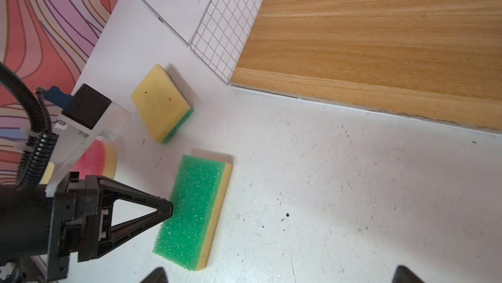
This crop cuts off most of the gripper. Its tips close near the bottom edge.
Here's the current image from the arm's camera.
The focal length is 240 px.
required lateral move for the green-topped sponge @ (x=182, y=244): left
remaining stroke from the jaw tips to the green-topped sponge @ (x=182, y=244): 13.5 centimeters
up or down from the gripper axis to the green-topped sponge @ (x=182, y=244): down
